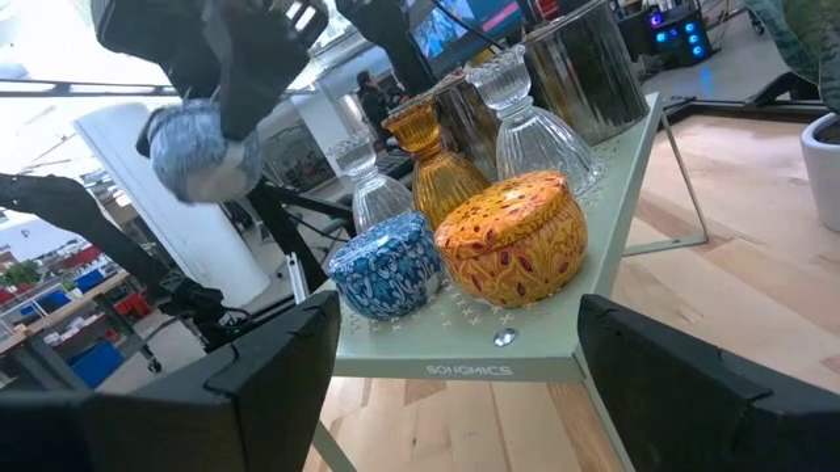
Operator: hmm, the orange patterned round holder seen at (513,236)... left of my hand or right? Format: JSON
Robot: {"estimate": "right"}
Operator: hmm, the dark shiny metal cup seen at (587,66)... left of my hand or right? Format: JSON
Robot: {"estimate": "right"}
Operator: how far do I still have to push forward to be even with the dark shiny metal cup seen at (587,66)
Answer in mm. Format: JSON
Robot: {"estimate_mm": 252}
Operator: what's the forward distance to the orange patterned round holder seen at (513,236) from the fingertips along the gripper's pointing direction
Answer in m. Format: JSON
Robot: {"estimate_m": 0.075}
